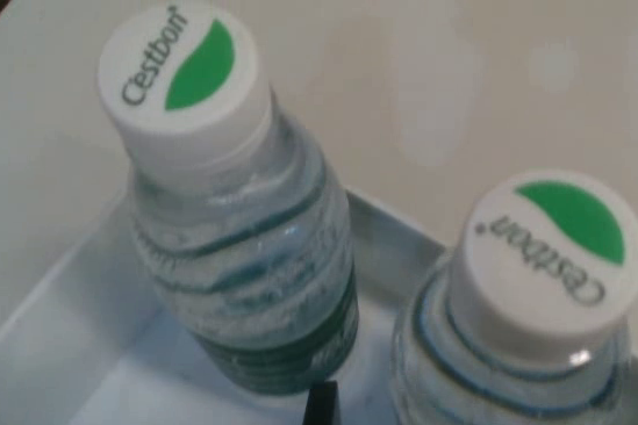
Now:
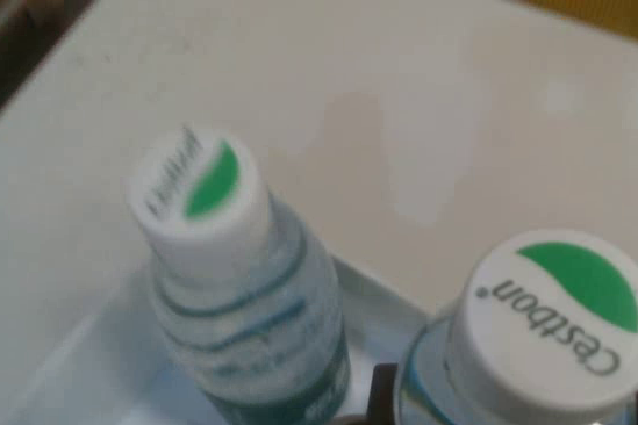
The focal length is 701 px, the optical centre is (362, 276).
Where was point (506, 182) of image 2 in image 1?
[521, 115]
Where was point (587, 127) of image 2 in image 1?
[608, 54]
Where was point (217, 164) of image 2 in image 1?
[208, 44]
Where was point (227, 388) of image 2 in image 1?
[223, 330]
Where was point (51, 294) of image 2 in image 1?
[26, 239]
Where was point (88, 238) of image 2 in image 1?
[65, 179]
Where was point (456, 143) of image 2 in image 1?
[466, 73]
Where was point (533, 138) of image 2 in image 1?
[551, 67]
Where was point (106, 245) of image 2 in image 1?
[85, 186]
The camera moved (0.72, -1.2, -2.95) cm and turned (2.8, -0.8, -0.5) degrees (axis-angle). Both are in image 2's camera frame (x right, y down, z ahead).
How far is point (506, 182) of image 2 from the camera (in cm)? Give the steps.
Match in image 1: (521, 115)
Lens distortion: small
With the camera's turn undone = (521, 115) rotated by (-2.8, 0.8, 0.5) degrees = (531, 152)
Shift in y = 152 - 182 = -30 px
Pixels from centre = 152 - 276 = -124 px
Depth = (focal length * move down - pixels from centre * move ahead) / shift = (701 * (-1.2) - (-124) * (-2.95)) / (-30) = (-841.2 - 365.8) / (-30) = -1207 / (-30) = 40.2 cm
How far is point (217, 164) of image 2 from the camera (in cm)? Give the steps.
Match in image 1: (208, 44)
Lens distortion: small
With the camera's turn undone = (208, 44) rotated by (-2.8, 0.8, 0.5) degrees = (222, 81)
Shift in y = 81 - 164 = -83 px
Pixels from centre = 81 - 276 = -195 px
Depth = (focal length * move down - pixels from centre * move ahead) / shift = (701 * (-1.2) - (-195) * (-2.95)) / (-83) = (-841.2 - 575.25) / (-83) = -1416.45 / (-83) = 17.1 cm
